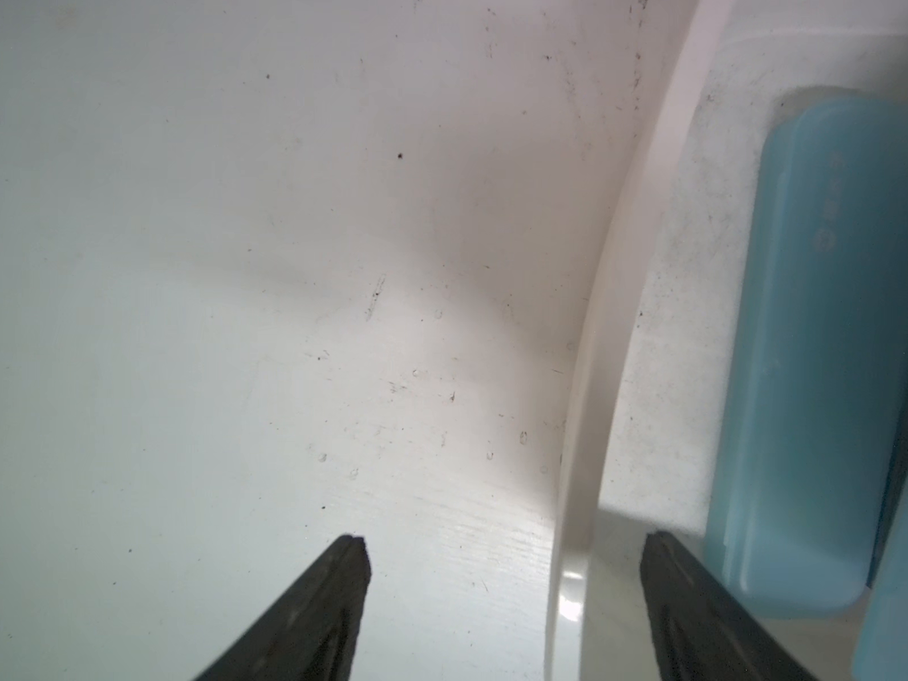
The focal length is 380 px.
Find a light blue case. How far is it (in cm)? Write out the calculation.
Position in the image: (851, 173)
Opposite edges: (778, 617), (863, 98)
Size in pixels = √((863 − 778)² + (617 − 98)²) = 526 px
True size ≈ 21.1 cm
Distance from the camera = focal length × true size / size in pixels = 380 × 21.1 / 526 = 15.2 cm
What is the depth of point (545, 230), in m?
0.167
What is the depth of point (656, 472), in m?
0.183
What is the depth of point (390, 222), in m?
0.161
